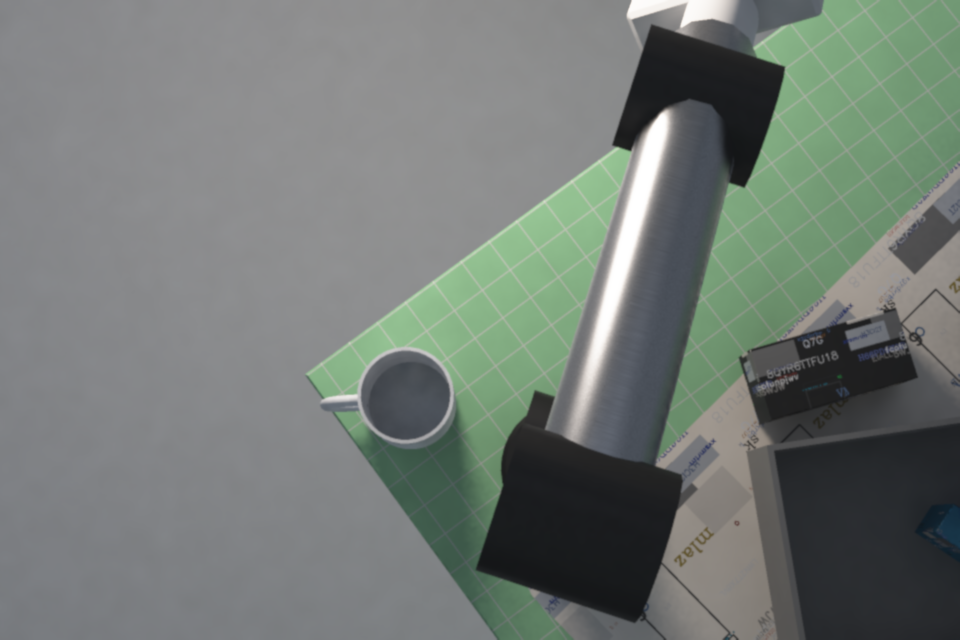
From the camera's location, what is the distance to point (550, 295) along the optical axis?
1644 mm

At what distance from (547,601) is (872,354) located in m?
0.368

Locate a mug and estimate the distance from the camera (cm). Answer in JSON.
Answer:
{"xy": [402, 398], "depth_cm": 162.9}

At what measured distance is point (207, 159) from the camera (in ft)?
8.575

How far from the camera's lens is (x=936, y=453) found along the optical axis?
5.317 ft

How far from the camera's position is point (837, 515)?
161.4cm

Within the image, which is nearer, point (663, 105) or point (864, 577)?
point (663, 105)

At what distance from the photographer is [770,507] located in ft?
5.033

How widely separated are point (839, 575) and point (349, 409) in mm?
471

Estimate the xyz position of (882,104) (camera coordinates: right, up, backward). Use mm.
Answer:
(379, 203, -1663)

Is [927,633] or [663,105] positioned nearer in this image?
[663,105]

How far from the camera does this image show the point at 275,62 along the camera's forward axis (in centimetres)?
263.1

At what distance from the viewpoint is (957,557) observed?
5.206 feet

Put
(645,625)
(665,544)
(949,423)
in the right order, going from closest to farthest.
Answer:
(665,544), (949,423), (645,625)

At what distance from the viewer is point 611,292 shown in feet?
3.654

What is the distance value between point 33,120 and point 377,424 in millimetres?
1213

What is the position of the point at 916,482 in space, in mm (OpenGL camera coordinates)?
(400, -149, -1617)

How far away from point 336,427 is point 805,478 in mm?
1074
